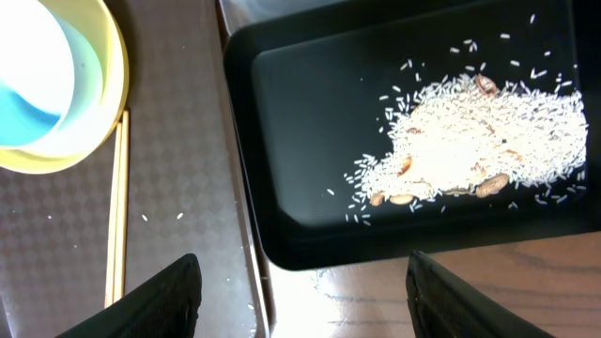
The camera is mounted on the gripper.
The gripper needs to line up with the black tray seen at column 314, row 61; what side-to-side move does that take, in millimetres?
right 12
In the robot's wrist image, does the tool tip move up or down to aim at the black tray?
up
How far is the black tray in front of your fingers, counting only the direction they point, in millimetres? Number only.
192
